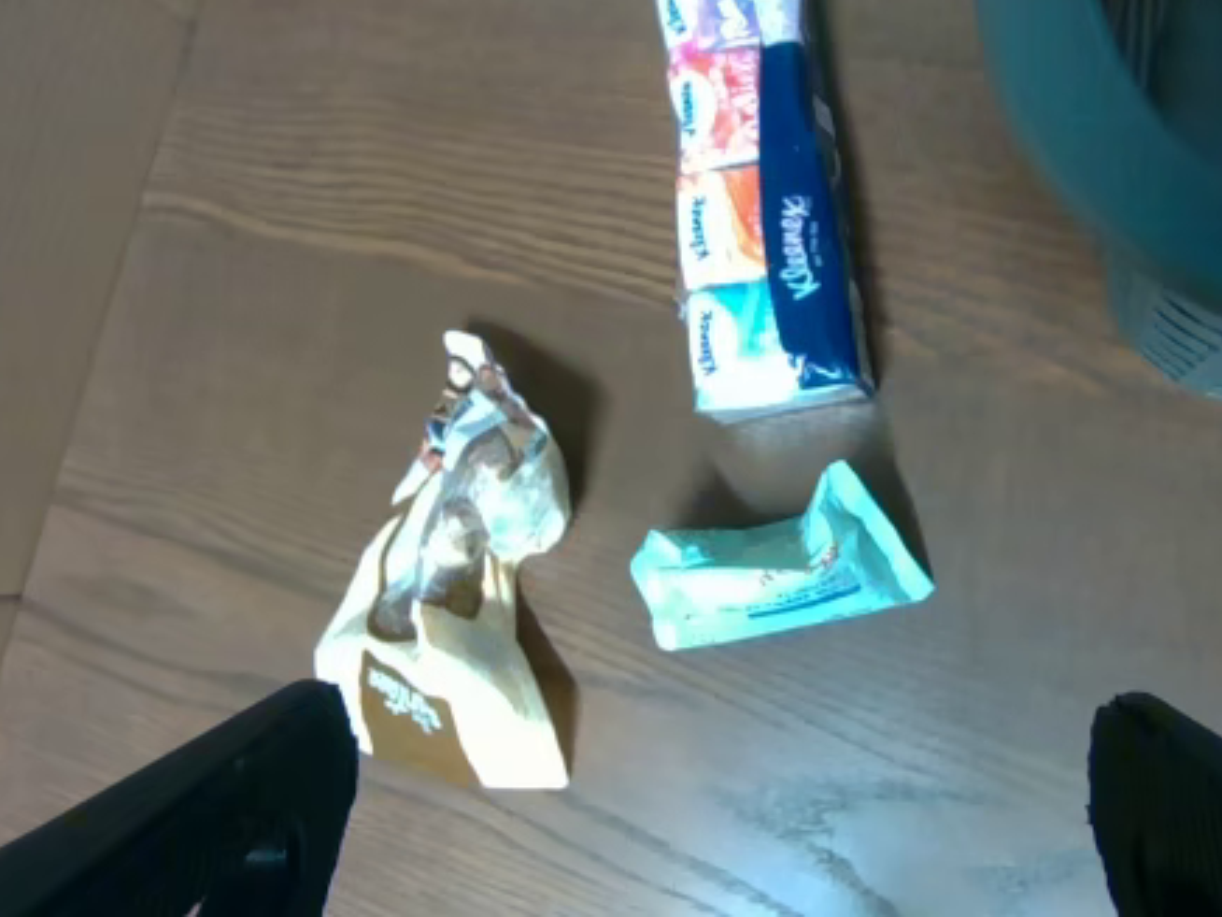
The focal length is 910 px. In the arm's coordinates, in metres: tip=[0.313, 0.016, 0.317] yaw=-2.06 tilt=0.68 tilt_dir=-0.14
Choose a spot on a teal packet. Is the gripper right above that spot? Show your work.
Teal packet: at (735, 584)
Spot straight below the gripper: (912, 611)
Gap right in the picture ≈ -0.070 m
Gap up in the picture ≈ 0.012 m
Picture right, in the arm's axes = (cos(yaw), sin(yaw)) = (cos(-2.06), sin(-2.06)) = (-0.470, -0.883)
Picture up, in the arm's axes = (-sin(yaw), cos(yaw)) = (0.883, -0.470)
Move = gap right × picture right + gap up × picture up = -0.070 × (-0.470, -0.883) + 0.012 × (0.883, -0.470) = (0.043, 0.056) m
Goal = tip + move = (0.313, 0.016) + (0.043, 0.056) = (0.356, 0.072) m
Distance to move = √(0.043² + 0.056²) = 0.071 m
Lined up (within 0.02 m)? 0.071 ≥ 0.02, so no
